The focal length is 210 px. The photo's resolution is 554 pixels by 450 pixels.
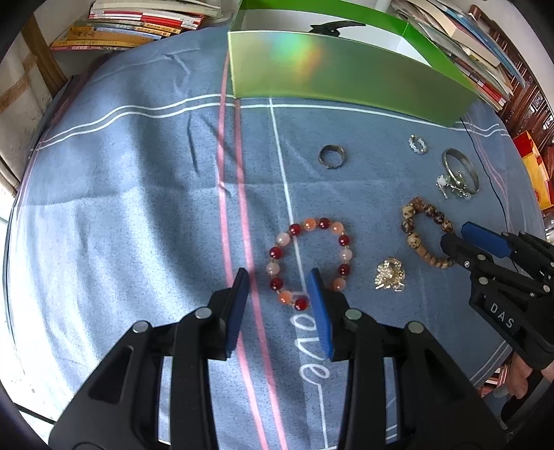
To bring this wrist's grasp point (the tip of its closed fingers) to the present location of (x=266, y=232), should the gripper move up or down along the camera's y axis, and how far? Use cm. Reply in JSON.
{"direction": "up", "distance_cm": 2.7}

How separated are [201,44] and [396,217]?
1.054 feet

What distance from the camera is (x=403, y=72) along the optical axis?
132 mm

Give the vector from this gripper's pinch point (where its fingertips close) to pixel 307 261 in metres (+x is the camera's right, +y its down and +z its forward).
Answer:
(0.020, -0.008, 0.002)

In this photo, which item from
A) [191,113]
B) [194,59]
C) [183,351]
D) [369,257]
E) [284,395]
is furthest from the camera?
[194,59]

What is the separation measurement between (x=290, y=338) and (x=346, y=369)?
4.6 centimetres

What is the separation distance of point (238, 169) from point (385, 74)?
6.18 inches

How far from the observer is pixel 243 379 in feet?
0.343

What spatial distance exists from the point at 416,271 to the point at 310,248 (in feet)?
0.288

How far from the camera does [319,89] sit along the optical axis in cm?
16.7

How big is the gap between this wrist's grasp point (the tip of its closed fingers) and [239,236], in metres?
0.034

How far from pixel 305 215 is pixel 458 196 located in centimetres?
17.2

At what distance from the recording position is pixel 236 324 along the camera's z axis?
84 millimetres

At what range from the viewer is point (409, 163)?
0.165m

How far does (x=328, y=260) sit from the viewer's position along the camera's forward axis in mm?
133

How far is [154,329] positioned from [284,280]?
0.267 ft

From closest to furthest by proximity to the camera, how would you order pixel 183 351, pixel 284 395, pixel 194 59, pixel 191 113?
pixel 183 351 < pixel 284 395 < pixel 191 113 < pixel 194 59

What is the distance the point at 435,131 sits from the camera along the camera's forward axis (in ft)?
0.611

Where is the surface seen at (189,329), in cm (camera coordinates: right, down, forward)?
(-3.2, 4.0, 6.6)

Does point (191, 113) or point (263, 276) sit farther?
point (191, 113)

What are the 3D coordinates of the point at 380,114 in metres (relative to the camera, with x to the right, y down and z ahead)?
(0.107, -0.110, 0.183)

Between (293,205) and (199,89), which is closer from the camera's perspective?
(293,205)

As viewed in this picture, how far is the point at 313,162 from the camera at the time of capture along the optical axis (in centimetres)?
15.6

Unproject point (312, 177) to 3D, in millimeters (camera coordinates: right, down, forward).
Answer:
(26, -31, 152)

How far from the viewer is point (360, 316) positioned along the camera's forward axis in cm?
7.2

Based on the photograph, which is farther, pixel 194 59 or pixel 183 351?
pixel 194 59

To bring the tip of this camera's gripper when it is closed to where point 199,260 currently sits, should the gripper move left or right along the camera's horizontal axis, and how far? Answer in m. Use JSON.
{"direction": "left", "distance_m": 0.049}
